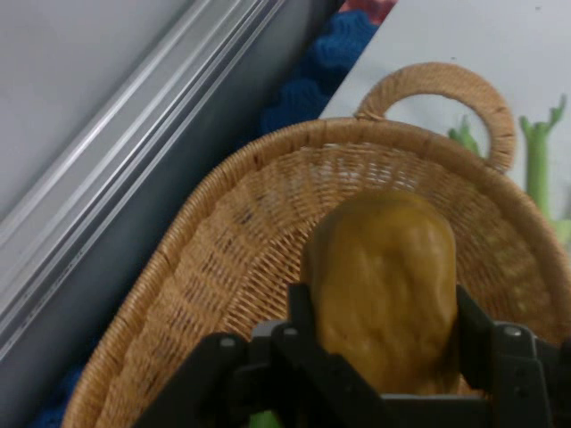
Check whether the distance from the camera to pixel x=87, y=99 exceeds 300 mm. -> Yes.
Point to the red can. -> I don't see any red can in this image.
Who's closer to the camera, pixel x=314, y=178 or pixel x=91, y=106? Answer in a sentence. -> The nearer one is pixel x=314, y=178.
